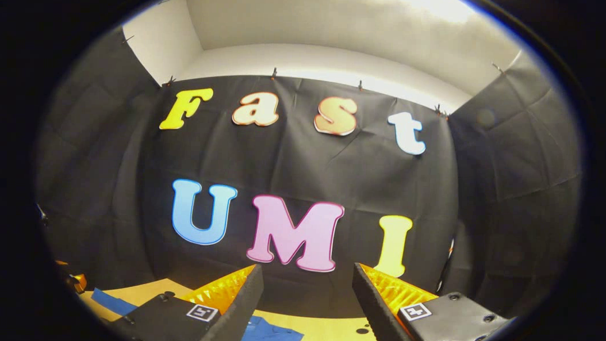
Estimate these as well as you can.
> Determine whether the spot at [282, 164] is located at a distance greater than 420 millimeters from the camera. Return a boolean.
True
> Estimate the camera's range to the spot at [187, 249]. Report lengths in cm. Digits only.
61.3
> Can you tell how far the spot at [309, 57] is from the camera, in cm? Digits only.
118.3
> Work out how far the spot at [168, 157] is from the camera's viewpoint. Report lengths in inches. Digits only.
29.1
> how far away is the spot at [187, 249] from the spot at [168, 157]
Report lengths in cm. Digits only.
50.9
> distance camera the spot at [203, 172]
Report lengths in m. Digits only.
0.716
